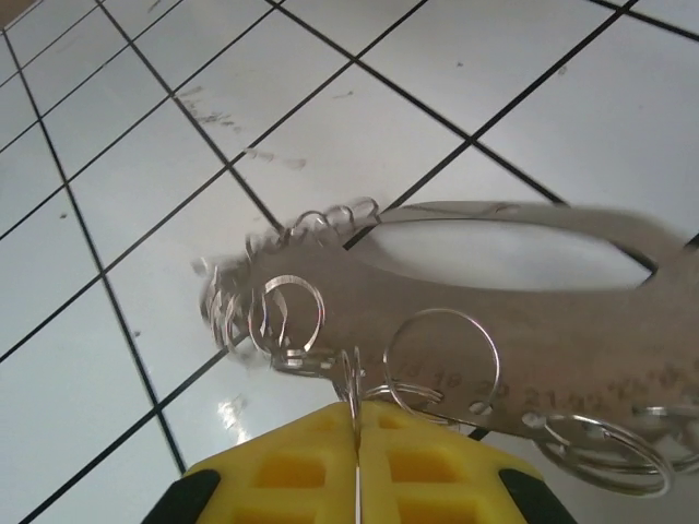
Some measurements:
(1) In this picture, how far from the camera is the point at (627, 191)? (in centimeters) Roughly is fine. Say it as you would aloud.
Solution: eighteen centimetres
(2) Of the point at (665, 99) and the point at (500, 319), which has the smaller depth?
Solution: the point at (500, 319)
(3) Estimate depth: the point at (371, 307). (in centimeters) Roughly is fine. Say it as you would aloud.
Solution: seventeen centimetres
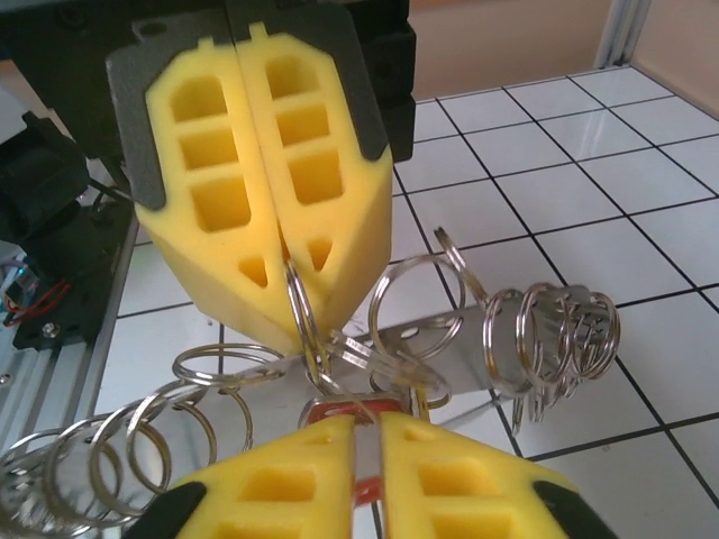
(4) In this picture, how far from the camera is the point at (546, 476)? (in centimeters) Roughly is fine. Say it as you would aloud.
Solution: six centimetres
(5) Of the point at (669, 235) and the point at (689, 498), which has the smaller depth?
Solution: the point at (689, 498)
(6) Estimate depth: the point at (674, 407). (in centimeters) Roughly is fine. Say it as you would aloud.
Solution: thirty centimetres
